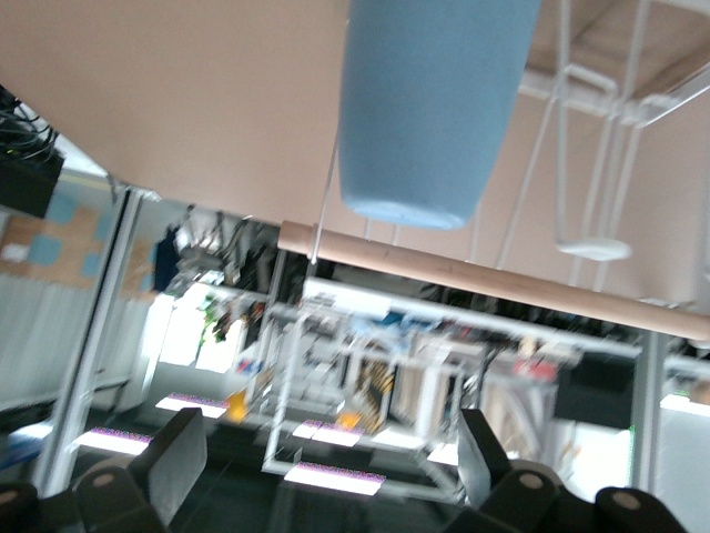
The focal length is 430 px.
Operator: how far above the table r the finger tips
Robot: approx. 25.2 centimetres
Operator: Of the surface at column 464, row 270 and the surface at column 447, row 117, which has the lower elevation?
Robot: the surface at column 447, row 117
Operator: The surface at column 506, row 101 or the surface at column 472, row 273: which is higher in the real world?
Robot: the surface at column 472, row 273
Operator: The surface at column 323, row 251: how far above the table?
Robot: approx. 17.8 centimetres
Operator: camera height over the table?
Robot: approx. 21.9 centimetres
